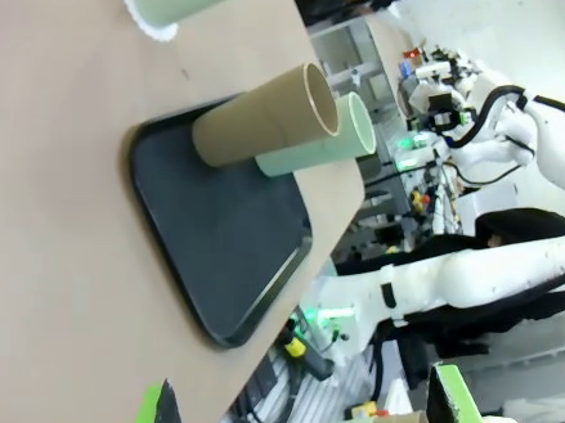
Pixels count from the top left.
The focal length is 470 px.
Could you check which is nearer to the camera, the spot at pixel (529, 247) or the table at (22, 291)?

The table at (22, 291).

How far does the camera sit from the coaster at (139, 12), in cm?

50.6 centimetres.

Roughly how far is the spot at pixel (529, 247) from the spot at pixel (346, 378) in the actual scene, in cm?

54.4 centimetres.

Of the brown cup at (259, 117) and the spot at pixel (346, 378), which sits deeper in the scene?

The spot at pixel (346, 378).

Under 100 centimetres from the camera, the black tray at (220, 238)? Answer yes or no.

Yes.

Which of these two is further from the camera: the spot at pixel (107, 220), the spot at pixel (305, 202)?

The spot at pixel (305, 202).

